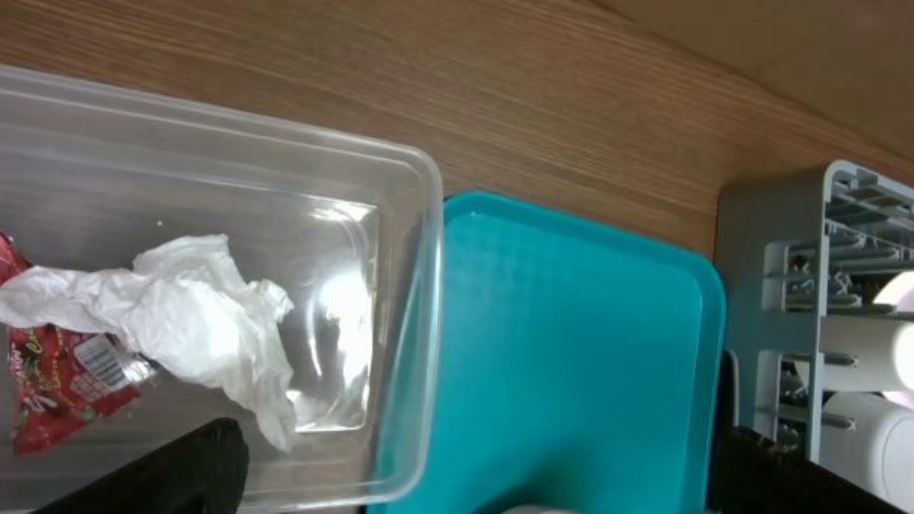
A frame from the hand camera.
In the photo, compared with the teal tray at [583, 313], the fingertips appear lower.
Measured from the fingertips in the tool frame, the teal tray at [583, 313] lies 0.085 m to the right, 0.144 m down and 0.290 m forward.
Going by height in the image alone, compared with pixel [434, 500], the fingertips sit higher.
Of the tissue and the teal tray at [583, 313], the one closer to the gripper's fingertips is the tissue.
